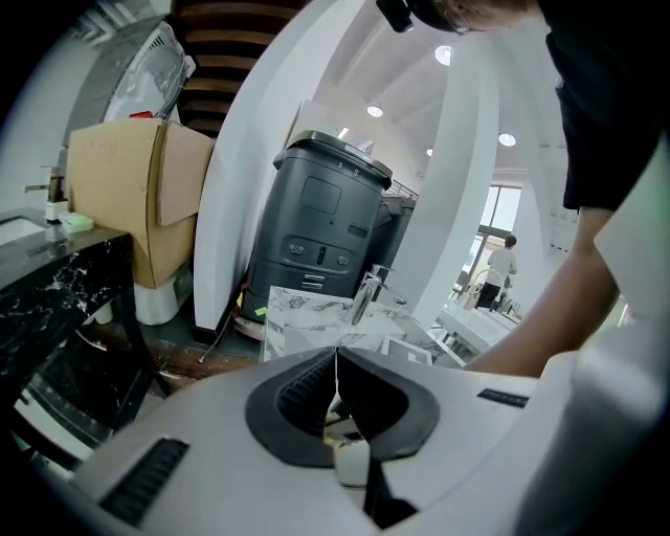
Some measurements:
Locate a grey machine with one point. [325, 231]
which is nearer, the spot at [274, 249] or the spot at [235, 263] spot at [274, 249]
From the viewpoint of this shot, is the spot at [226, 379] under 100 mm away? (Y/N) Y
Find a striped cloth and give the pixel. Not in this picture
